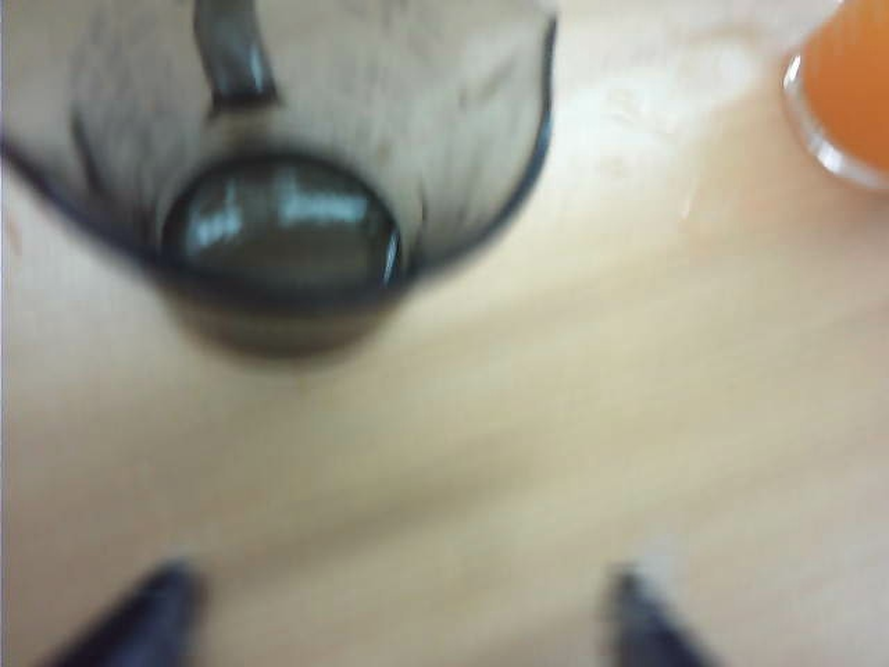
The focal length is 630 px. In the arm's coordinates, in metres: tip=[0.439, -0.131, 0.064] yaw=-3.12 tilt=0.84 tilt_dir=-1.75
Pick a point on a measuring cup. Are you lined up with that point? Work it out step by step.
Measuring cup: pixel (278, 167)
Spot straight below the gripper: (382, 581)
Error right in the image ≈ -0.025 m
Error up in the image ≈ 0.074 m
Image right, in the arm's axes = (cos(yaw), sin(yaw)) = (cos(-3.12), sin(-3.12)) = (-1.000, -0.022)
Image up, in the arm's axes = (-sin(yaw), cos(yaw)) = (0.022, -1.000)
Move = error right × image right + error up × image up = -0.025 × (-1.000, -0.022) + 0.074 × (0.022, -1.000) = (0.027, -0.073) m
New position = tip + move = (0.439, -0.131) + (0.027, -0.073) = (0.466, -0.204) m
Distance to move = √(0.027² + (-0.073)²) = 0.078 m
Lined up (within 0.02 m)? 0.078 ≥ 0.02, so no
